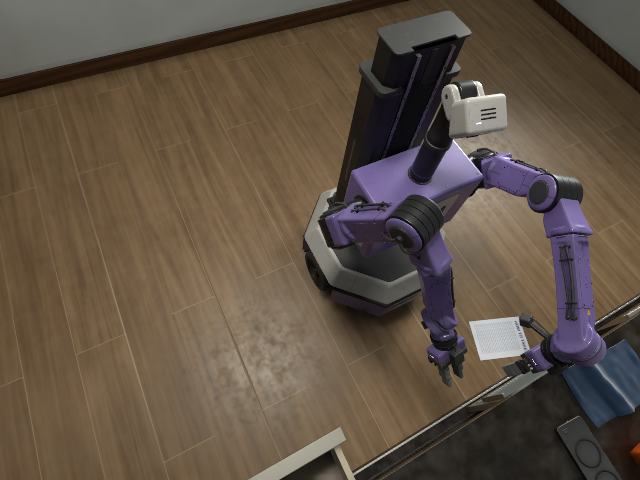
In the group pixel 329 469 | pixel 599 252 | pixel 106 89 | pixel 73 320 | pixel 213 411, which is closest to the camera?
pixel 329 469

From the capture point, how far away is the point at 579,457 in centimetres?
88.0

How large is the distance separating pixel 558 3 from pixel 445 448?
281.6 centimetres

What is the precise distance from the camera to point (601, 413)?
0.939 metres

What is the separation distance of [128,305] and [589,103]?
100.00 inches

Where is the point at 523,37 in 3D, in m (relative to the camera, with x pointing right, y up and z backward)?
(1.258, 1.251, -2.401)

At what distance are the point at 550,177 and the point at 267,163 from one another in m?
1.201

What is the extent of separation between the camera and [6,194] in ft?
5.221

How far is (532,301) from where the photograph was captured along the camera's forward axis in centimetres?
158.2

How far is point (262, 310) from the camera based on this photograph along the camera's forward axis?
146.4 cm

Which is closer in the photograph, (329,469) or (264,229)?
(329,469)

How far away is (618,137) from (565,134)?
0.299m

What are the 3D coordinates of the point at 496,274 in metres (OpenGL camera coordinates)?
(0.738, -0.144, -1.624)

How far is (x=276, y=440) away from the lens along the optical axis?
127.0cm

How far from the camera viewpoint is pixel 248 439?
1.264 meters

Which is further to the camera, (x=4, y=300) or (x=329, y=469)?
(x=4, y=300)

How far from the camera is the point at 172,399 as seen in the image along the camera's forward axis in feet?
4.258

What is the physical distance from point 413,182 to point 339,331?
675mm

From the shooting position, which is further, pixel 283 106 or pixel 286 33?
pixel 286 33

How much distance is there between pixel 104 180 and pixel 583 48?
281.6cm

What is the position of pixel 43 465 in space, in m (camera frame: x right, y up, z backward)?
(-0.842, -0.686, -1.183)

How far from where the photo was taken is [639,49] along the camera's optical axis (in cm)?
218.3

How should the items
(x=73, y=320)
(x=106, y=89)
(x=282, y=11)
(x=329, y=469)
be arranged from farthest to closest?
(x=282, y=11) > (x=106, y=89) > (x=73, y=320) > (x=329, y=469)
